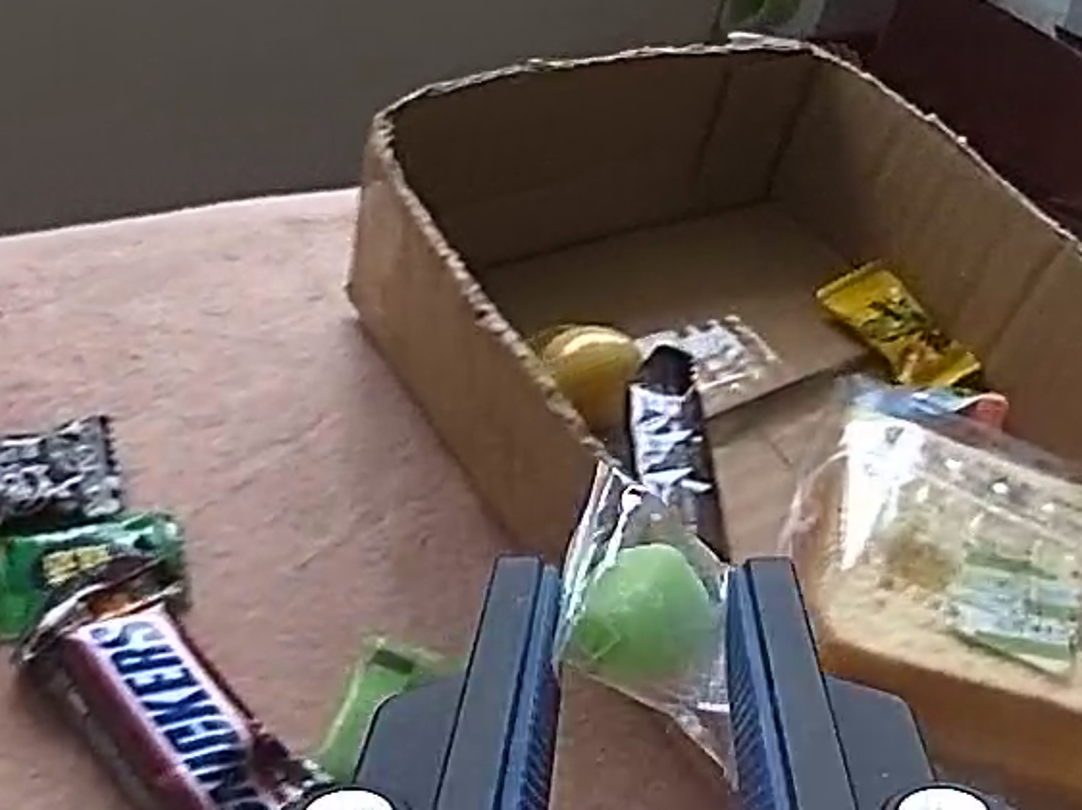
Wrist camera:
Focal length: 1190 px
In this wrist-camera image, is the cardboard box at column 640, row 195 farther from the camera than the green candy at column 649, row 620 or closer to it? farther
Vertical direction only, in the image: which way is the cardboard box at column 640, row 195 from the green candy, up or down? up
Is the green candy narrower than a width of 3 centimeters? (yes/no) yes
